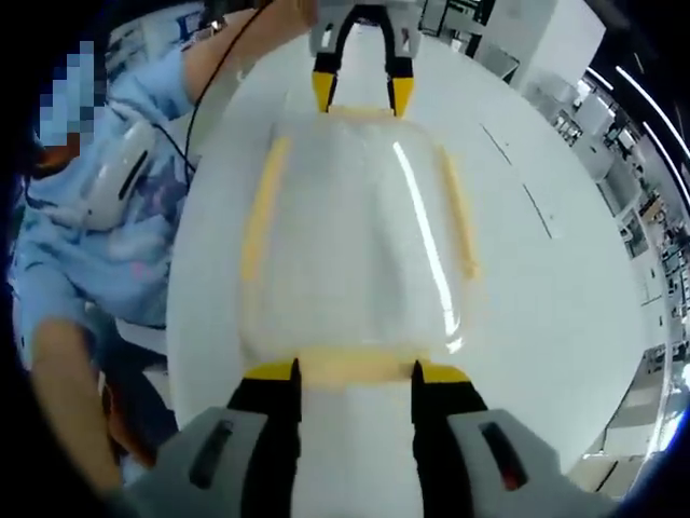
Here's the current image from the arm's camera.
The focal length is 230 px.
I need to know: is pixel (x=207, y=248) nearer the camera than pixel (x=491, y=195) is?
yes
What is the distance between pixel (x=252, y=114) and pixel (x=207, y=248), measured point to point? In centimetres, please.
29.2 cm
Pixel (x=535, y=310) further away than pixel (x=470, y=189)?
no
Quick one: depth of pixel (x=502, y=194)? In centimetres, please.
31.8 cm
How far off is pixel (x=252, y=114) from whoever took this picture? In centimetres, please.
33.8 cm
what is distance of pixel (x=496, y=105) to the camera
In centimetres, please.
50.8 cm
